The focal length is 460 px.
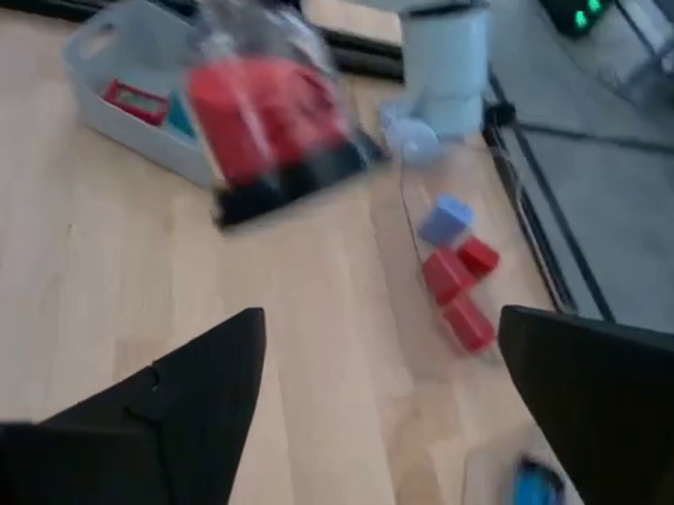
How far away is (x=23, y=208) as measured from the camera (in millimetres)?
428

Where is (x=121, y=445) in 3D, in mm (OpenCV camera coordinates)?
(-24, 22, 52)

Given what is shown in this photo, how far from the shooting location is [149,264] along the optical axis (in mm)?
443

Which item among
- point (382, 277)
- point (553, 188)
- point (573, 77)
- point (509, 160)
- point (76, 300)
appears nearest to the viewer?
point (76, 300)

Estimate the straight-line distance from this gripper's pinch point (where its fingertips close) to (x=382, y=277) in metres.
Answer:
0.424

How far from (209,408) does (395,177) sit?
1.867ft

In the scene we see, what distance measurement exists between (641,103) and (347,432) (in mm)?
3600

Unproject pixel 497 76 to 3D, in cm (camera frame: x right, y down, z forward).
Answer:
(93.6, -102.5, 262.1)

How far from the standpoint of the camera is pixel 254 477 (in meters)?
0.381

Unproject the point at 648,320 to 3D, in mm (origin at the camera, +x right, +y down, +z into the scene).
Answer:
(1359, 297, 1950)

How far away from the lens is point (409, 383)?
47.3 centimetres

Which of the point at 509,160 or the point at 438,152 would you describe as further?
the point at 509,160

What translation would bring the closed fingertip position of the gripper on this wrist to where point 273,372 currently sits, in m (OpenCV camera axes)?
(-0.072, 0.095, 0.322)

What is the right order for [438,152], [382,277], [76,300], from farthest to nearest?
[438,152] > [382,277] > [76,300]

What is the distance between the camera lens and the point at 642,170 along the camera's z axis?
8.520ft

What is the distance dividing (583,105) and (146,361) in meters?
3.098

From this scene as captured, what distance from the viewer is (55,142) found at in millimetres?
474

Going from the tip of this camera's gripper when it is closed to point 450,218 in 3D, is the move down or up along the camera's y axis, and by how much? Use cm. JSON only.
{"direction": "up", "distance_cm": 5.9}

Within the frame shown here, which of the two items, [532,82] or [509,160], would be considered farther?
[532,82]

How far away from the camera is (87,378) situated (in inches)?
14.82

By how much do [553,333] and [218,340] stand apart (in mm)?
63

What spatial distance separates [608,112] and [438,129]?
112.89 inches

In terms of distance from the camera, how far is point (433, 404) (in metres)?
0.471

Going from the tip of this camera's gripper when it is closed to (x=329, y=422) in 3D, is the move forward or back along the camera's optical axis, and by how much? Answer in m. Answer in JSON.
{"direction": "forward", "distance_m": 0.317}

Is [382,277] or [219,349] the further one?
[382,277]

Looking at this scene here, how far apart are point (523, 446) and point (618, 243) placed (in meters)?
2.053

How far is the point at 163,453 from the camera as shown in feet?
0.199
